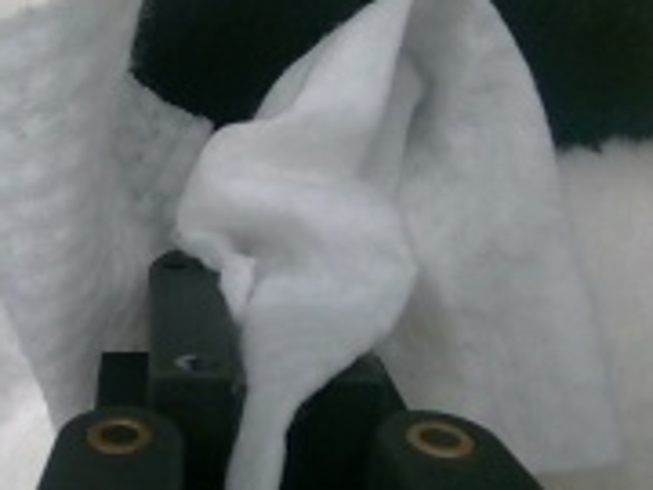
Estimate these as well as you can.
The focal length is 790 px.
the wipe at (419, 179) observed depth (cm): 10.4
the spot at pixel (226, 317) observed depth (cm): 8.8
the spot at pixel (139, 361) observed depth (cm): 9.2
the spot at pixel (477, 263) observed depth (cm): 10.7
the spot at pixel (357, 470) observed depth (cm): 8.1
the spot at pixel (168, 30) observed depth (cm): 12.1
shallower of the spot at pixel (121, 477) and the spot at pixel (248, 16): spot at pixel (121, 477)
